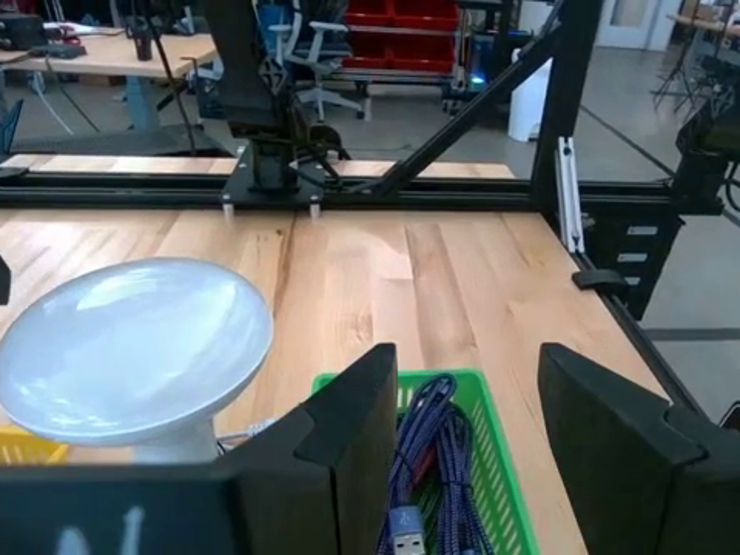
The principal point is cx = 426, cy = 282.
Prompt: How many m is the white desk lamp from the camera along each axis? The axes are x right, y down, z forward; give signed x, y, z.
Response: [-0.107, 0.025, 0.181]

